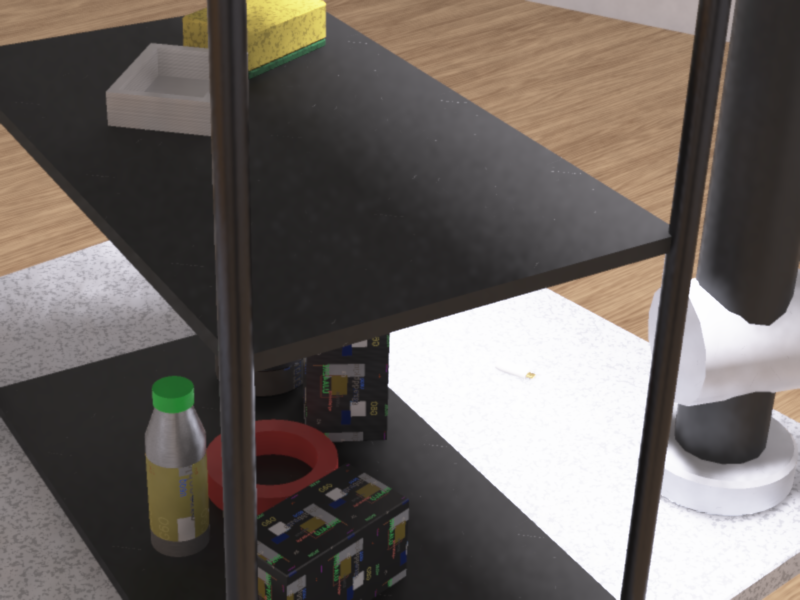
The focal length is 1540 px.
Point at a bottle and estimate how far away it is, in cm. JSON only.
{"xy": [177, 470], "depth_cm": 113.6}
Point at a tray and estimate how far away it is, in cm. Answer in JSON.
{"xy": [163, 78], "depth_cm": 117.2}
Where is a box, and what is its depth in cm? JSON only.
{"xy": [333, 540], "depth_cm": 108.3}
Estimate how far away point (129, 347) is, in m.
1.459
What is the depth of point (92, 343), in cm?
146.4
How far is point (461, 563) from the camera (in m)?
1.180
